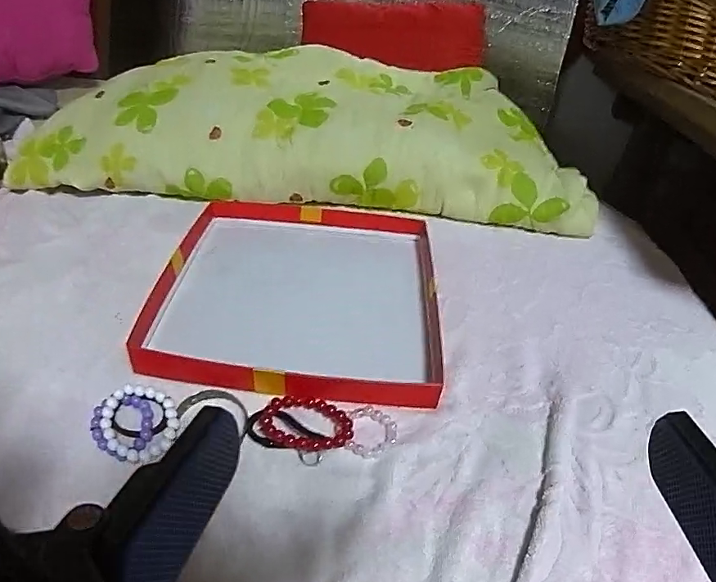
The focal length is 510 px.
Point (x=533, y=108): less than 800 mm from camera?
Options: No | Yes
No
Let me know the depth of the wicker basket near (x=701, y=37).
Options: 579 mm | 1011 mm
579 mm
I'm wondering how far point (x=180, y=7) is from the wicker basket near (x=701, y=37).
Options: 552 mm | 795 mm | 1144 mm
1144 mm
